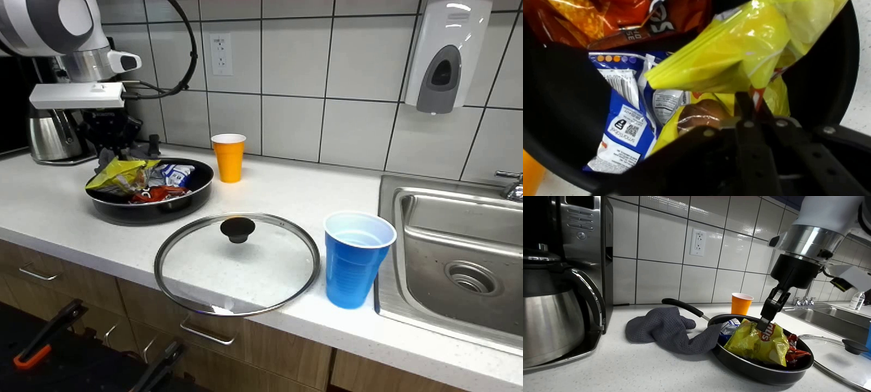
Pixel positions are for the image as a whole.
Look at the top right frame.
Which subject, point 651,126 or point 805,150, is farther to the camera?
point 651,126

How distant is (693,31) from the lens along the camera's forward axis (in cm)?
24.3

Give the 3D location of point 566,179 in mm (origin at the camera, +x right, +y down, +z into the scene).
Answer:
(-121, 75, 273)

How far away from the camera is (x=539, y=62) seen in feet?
0.840

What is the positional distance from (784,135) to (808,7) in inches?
2.55

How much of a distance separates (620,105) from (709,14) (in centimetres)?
11.4

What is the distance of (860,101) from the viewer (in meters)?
0.296

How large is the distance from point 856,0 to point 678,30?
15.3 cm

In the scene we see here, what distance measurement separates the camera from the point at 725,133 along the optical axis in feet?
0.407

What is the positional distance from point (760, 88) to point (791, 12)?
4.0 centimetres

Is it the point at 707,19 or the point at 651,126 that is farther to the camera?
the point at 651,126

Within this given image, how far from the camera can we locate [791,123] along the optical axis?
12.7cm

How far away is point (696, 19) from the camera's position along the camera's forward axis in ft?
0.701

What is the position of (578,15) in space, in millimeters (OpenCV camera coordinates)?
(-80, -55, 190)

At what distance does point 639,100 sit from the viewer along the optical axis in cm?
23.7

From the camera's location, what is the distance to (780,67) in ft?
0.506

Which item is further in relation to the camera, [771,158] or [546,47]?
[546,47]
